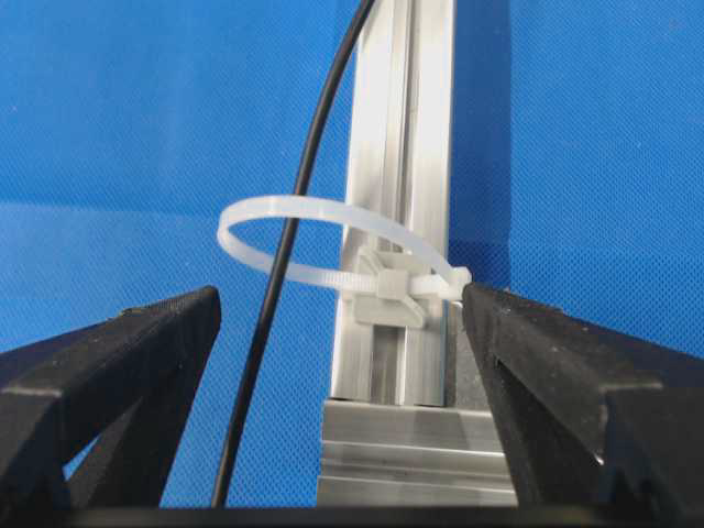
(1) Depth comparison between point (442, 59) and point (30, 360): which is farther?
Solution: point (442, 59)
(2) Depth comparison between point (403, 250) and point (505, 124): which is farther?
Solution: point (505, 124)
(3) Depth comparison between point (575, 298) and point (276, 51): which is farther?
Solution: point (276, 51)
(4) Say how far point (575, 298) is from point (276, 51). Give it in cm. Number only.
Solution: 13.3
(5) Has point (162, 183) got more than 19 centimeters of space between it and the camera? Yes or no?
Solution: Yes
(6) Length of the straight line joining point (30, 360) and point (505, 124)? Give it in cm. Number only.
Solution: 18.6
(7) For the log: distance between point (442, 59) and point (403, 250)? Give it in cm. Number only.
Solution: 6.5
